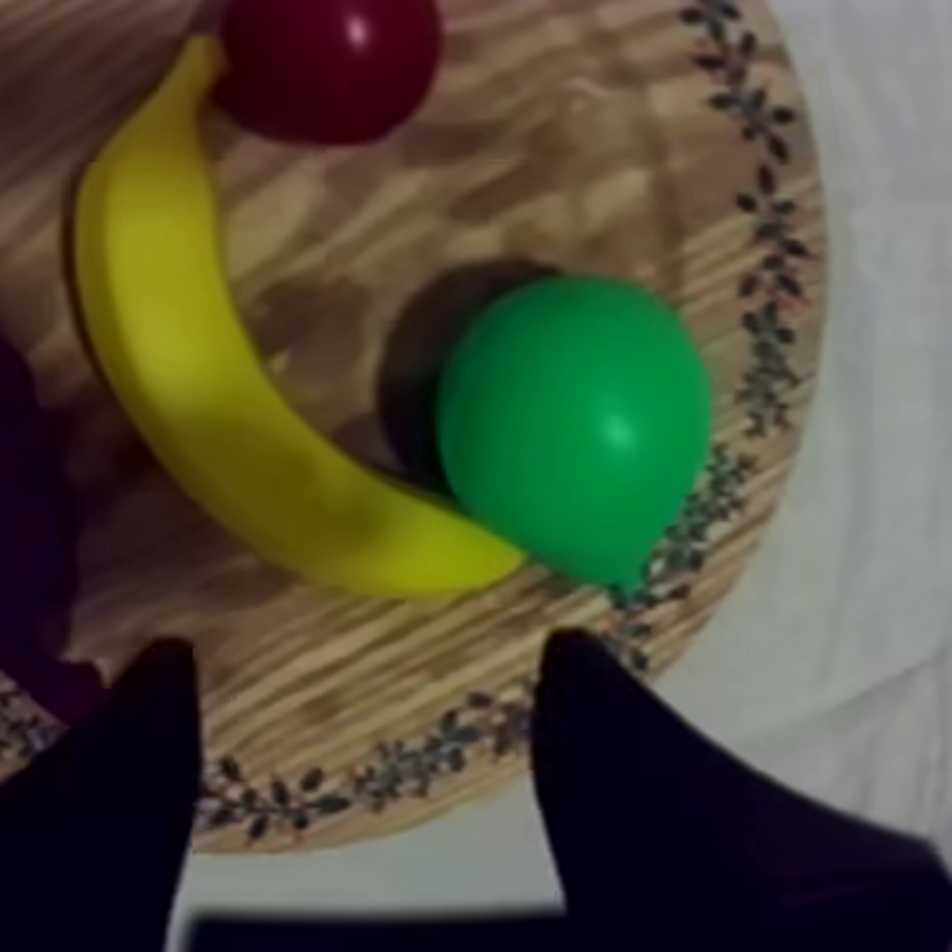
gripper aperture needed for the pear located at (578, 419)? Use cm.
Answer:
It measures about 6.5 centimetres.
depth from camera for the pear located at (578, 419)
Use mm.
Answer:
Around 209 millimetres.
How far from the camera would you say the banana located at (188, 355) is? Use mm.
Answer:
209 millimetres from the camera.
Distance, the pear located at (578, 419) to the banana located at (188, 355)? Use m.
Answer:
roughly 0.086 metres
